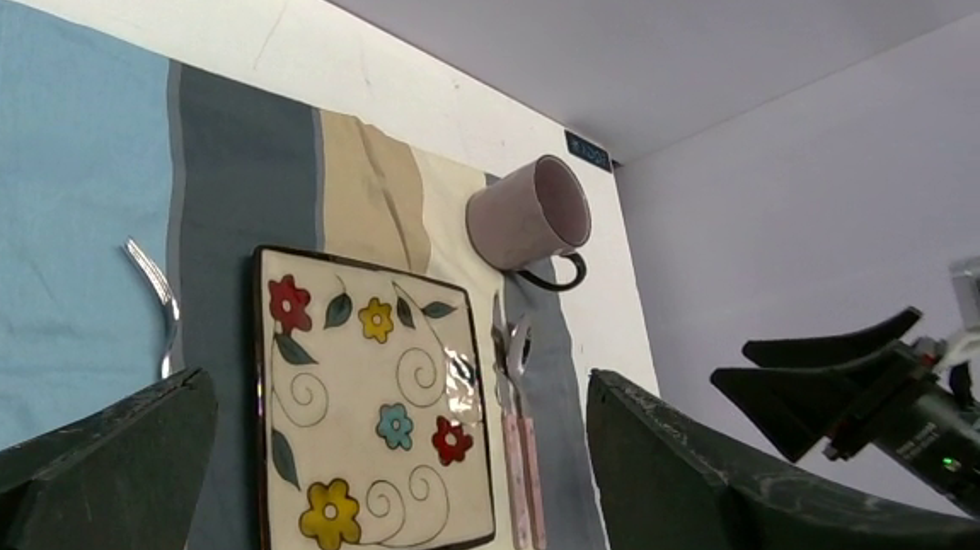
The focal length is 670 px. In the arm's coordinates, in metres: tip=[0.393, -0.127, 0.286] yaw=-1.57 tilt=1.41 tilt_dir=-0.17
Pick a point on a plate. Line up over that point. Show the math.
Plate: pixel (372, 438)
Spot straight below the gripper: (19, 510)
Error right in the picture ≈ 0.211 m
Error up in the picture ≈ 0.075 m
Picture right, in the arm's axes = (cos(yaw), sin(yaw)) = (cos(-1.57), sin(-1.57)) = (0.001, -1.000)
Picture up, in the arm's axes = (-sin(yaw), cos(yaw)) = (1.000, 0.001)
Move = error right · picture right + error up · picture up = 0.211 · (0.001, -1.000) + 0.075 · (1.000, 0.001) = (0.075, -0.211) m
Target = tip + move = (0.393, -0.127) + (0.075, -0.211) = (0.468, -0.338) m
Distance to move = √(0.075² + (-0.211)²) = 0.224 m
Lined up before moving (within 0.02 m)? 0.224 ≥ 0.02, so no
